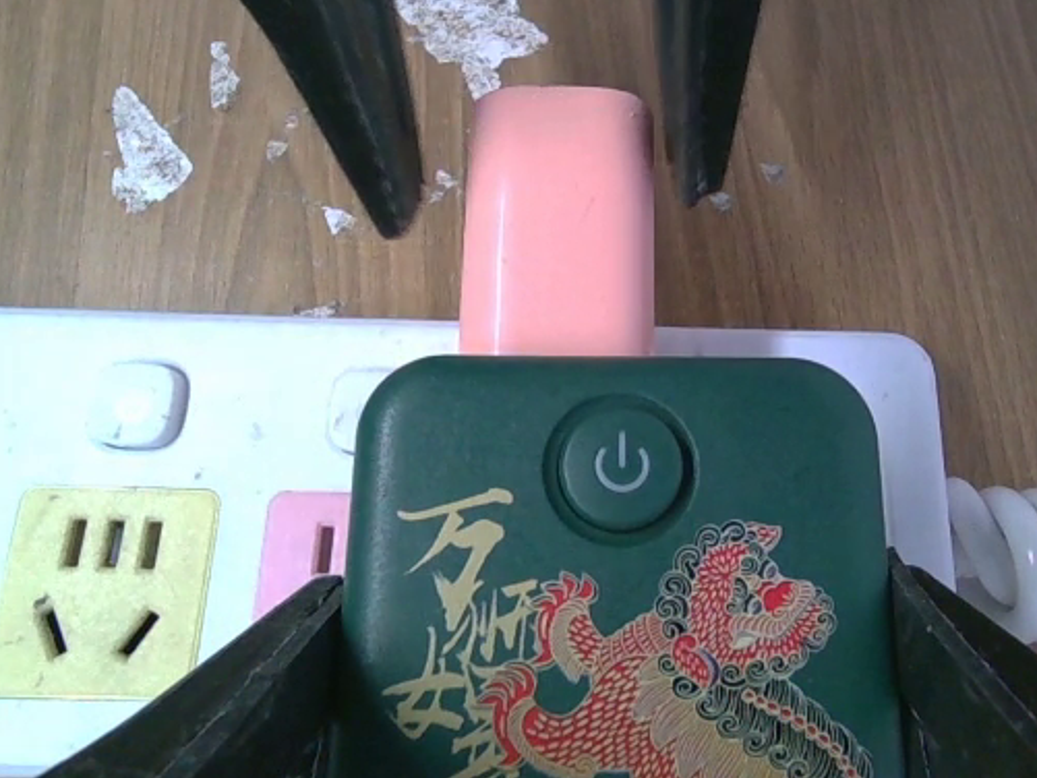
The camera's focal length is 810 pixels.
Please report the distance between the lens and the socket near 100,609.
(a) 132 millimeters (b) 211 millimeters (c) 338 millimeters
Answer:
(a)
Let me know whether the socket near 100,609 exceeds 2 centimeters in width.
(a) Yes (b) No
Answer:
(a)
